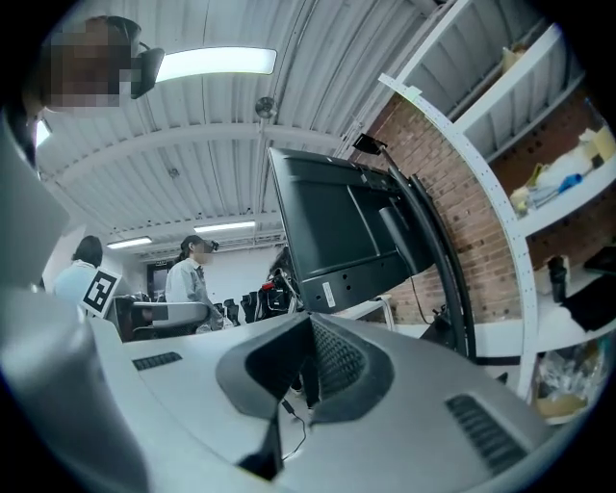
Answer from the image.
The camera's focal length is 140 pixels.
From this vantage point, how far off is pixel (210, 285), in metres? Pixel (210, 285) appears at a camera distance of 3.74 meters.
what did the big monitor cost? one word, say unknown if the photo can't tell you Unknown
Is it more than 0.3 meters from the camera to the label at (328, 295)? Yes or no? yes
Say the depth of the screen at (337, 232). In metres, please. By my estimate, the screen at (337, 232) is 0.46 meters from the camera.
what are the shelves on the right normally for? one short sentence They're for storing things off the floor.
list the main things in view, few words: monitor, people, shelves, brick wall, ceiling lights, gripper
